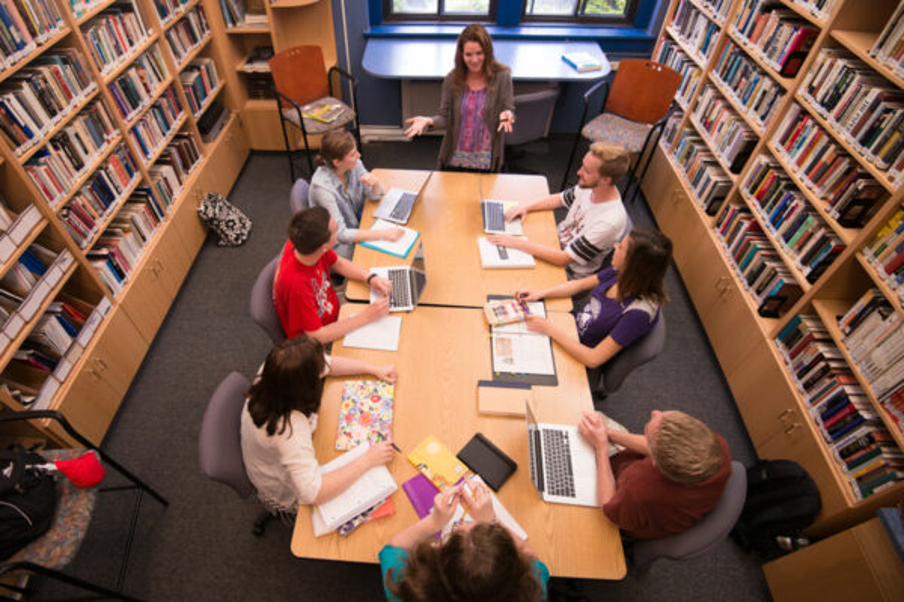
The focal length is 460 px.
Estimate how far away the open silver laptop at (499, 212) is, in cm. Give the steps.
Edge pixels: (482, 221), (521, 221)
True size ≈ 22.1 cm
Size in pixels = 521 - 482 = 39 px
Distance from the camera = focal length × true size / size in pixels = 460 × 22.1 / 39 = 260.7 cm
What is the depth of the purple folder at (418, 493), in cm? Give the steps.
Edge pixels: (411, 477), (430, 512)
True size ≈ 13.3 cm
Size in pixels = √((430 - 411)² + (512 - 477)²) = 40 px
Distance from the camera = focal length × true size / size in pixels = 460 × 13.3 / 40 = 152.9 cm
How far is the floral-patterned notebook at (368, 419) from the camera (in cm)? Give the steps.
Edge pixels: (349, 380), (349, 450)
True size ≈ 26.3 cm
Size in pixels = 450 - 380 = 70 px
Distance from the camera = focal length × true size / size in pixels = 460 × 26.3 / 70 = 172.8 cm
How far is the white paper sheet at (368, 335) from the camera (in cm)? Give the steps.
Edge pixels: (343, 339), (398, 344)
True size ≈ 24.5 cm
Size in pixels = √((398 - 343)² + (344 - 339)²) = 55 px
Distance from the camera = focal length × true size / size in pixels = 460 × 24.5 / 55 = 204.9 cm
